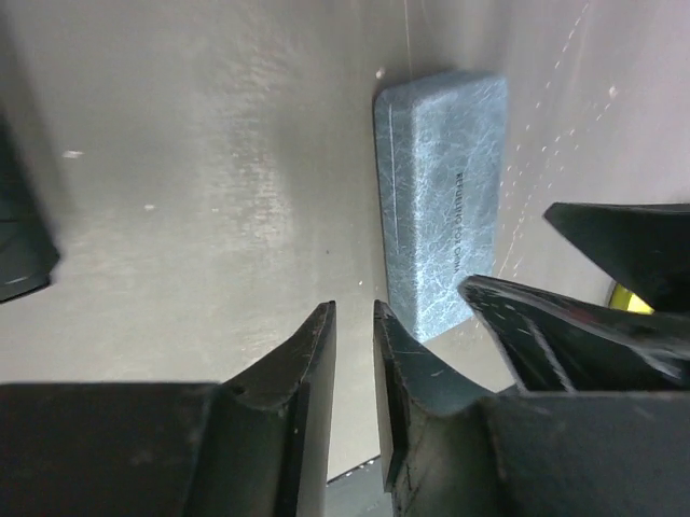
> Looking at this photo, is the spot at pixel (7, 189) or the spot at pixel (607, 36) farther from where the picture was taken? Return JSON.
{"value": "spot at pixel (607, 36)"}
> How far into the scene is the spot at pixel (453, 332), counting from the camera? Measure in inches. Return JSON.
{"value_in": 14.1}
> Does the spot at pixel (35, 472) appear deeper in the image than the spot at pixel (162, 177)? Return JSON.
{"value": false}
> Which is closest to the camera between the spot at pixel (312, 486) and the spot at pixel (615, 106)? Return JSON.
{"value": "spot at pixel (312, 486)"}
